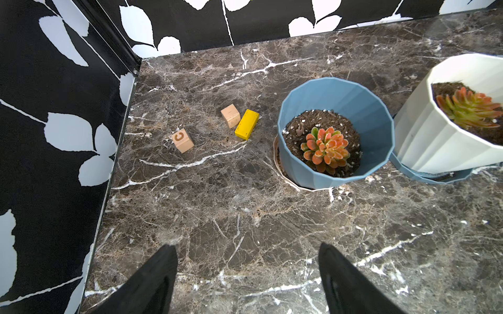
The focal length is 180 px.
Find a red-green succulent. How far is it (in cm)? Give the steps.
Location: (323, 148)
Edge pixels: (313, 162), (341, 134)
Apparent size = sqrt((341 - 313)^2 + (162 - 134)^2) = 40 px
Real size ≈ 5.4 cm
Depth = focal length * real size / apparent size = 180 * 5.4 / 40 = 24.3 cm
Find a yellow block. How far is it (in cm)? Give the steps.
Location: (243, 131)
Edge pixels: (240, 137), (253, 111)
Apparent size = sqrt((253 - 240)^2 + (137 - 111)^2) = 29 px
Real size ≈ 6.0 cm
Depth = focal length * real size / apparent size = 180 * 6.0 / 29 = 37.2 cm
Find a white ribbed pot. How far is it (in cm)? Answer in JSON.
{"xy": [435, 147], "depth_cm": 23.4}
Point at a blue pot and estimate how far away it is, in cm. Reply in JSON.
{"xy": [334, 94], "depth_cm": 26.2}
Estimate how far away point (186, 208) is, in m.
0.322
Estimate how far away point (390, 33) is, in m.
0.437
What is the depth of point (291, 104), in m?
0.260
